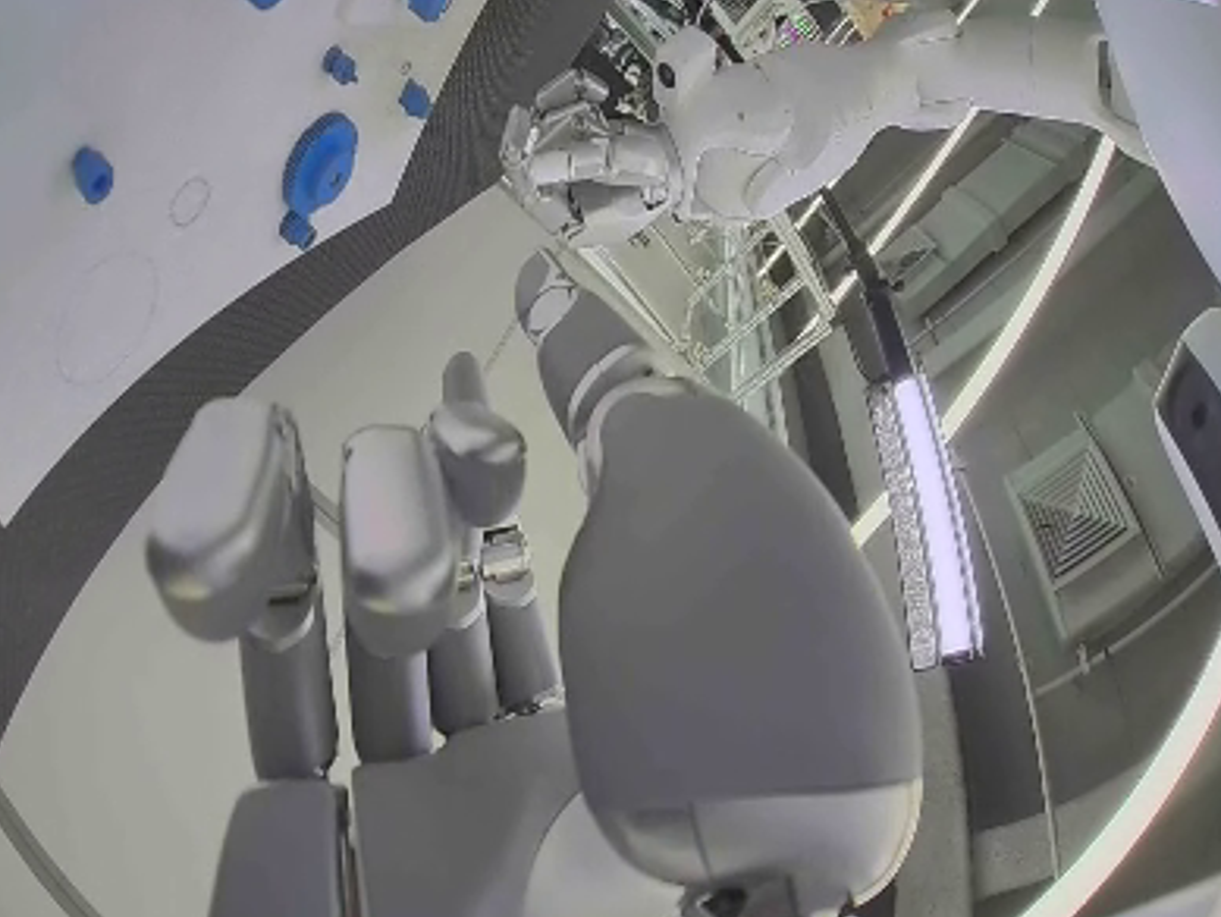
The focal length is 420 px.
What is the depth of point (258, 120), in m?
0.161
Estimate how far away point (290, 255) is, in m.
0.279
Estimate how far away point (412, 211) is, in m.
0.484
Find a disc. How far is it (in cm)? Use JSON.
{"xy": [318, 164], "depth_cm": 21.9}
